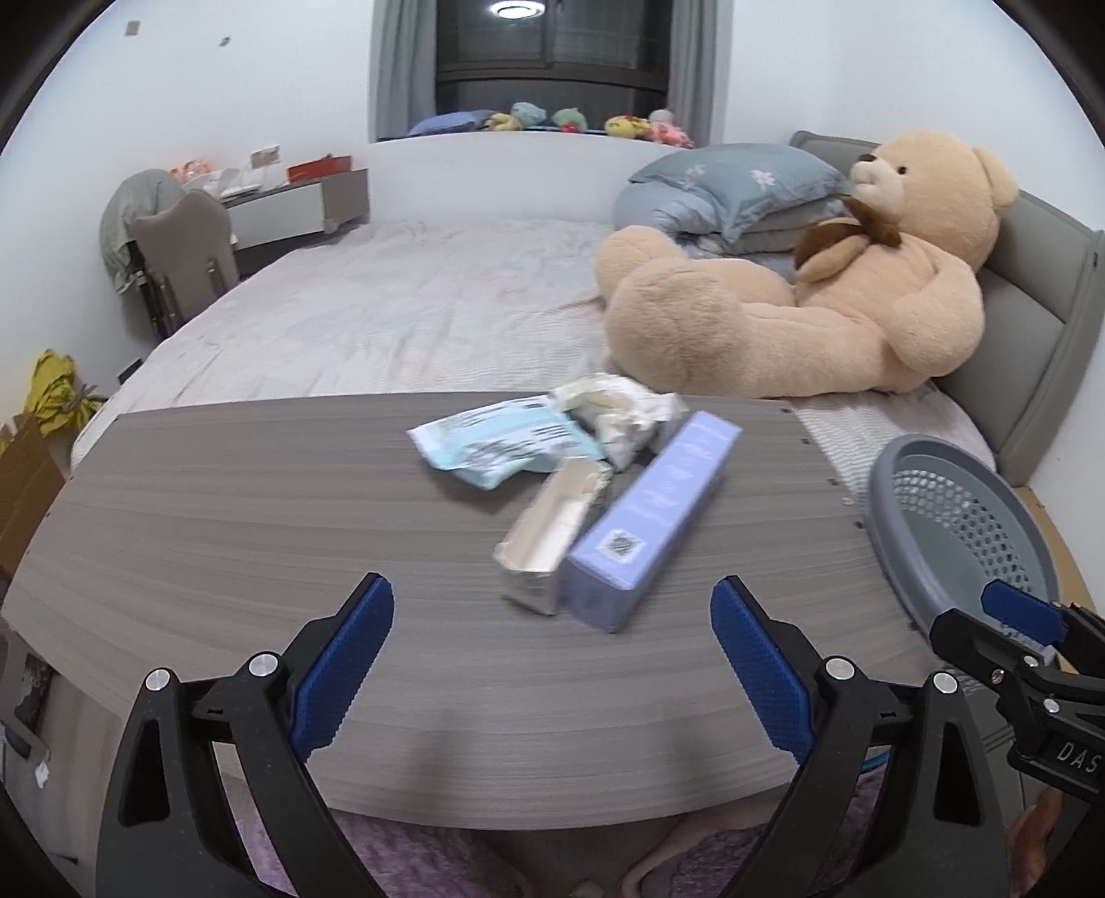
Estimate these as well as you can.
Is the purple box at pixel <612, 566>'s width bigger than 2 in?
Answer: No
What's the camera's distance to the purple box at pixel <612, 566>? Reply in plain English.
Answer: The distance from the camera to the purple box at pixel <612, 566> is 7.0 in.
